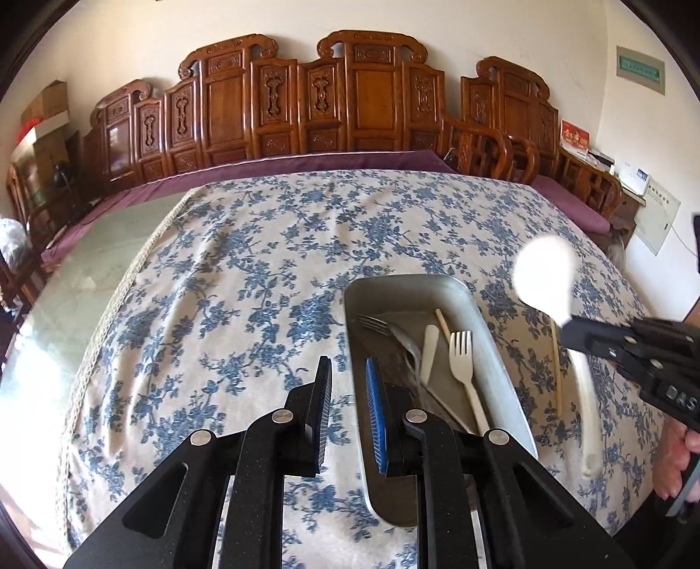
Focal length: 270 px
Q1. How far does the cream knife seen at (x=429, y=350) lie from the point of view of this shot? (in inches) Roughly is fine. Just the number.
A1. 10

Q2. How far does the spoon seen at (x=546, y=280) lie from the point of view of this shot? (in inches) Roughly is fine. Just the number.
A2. 5

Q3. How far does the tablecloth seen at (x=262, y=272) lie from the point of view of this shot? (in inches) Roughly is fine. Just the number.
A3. 13

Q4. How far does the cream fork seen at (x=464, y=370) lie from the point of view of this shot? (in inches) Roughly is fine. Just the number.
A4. 9

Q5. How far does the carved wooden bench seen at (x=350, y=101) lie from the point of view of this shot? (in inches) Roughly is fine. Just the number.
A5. 39

